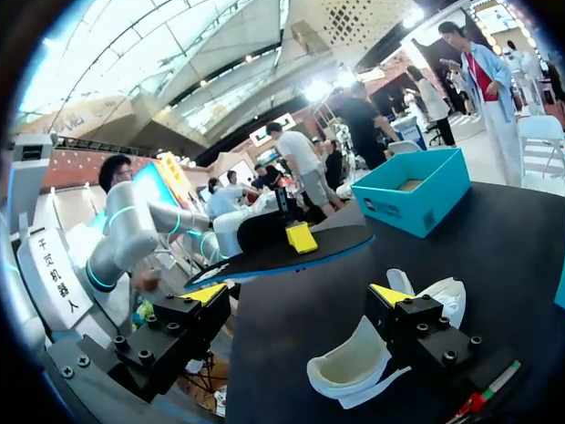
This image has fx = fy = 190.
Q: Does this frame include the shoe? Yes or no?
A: Yes.
